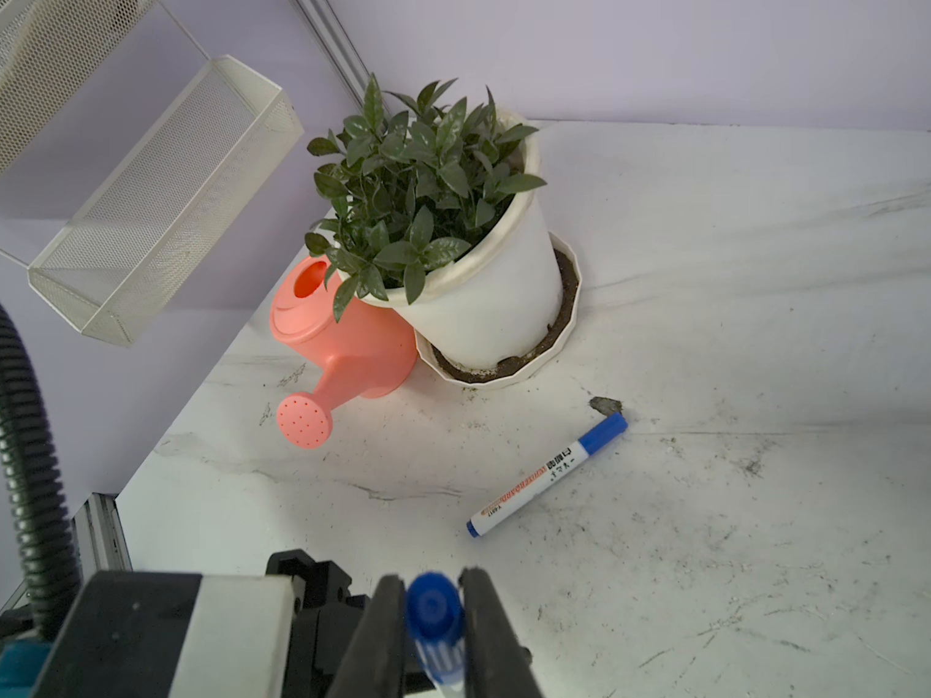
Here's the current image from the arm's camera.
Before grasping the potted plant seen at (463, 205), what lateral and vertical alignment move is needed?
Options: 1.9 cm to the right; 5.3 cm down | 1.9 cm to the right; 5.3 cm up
1.9 cm to the right; 5.3 cm up
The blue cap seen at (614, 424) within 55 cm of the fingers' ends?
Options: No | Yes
Yes
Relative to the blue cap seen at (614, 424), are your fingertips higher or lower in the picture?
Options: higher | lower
lower
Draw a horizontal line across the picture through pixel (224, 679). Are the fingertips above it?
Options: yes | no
yes
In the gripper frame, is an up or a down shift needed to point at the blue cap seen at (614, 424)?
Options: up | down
down
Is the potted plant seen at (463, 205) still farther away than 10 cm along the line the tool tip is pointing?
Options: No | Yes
Yes
